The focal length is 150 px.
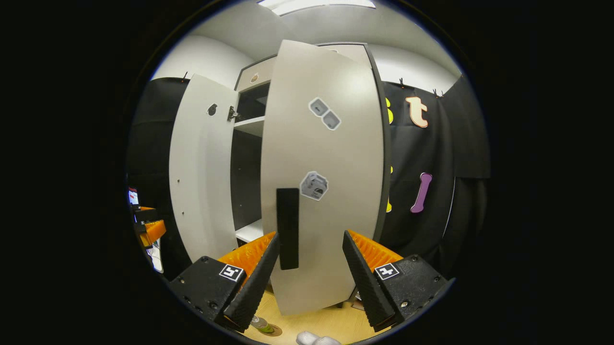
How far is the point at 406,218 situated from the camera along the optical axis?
761mm

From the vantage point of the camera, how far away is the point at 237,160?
49.9 centimetres

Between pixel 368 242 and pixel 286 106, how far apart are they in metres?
0.251

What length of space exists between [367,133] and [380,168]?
0.299 feet

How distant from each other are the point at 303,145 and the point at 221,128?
35.4 cm

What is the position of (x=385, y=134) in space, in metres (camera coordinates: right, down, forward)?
(0.183, -0.132, 0.283)

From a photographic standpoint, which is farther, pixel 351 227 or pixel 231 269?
pixel 351 227

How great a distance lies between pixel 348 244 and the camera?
0.130 m

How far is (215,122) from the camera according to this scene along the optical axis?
0.354 meters

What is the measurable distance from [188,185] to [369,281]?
467mm

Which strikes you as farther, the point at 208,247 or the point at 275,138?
the point at 208,247

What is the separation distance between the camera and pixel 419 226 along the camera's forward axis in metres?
0.732

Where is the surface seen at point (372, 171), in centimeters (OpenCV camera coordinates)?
(14.0, -3.1, 28.9)

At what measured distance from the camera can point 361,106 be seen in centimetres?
26.1

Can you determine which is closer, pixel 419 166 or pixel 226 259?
pixel 226 259

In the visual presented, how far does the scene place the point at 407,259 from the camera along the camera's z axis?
6.8 cm

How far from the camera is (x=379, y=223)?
0.310m

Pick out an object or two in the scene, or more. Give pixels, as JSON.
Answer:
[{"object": "small green bottle", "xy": [260, 324]}]
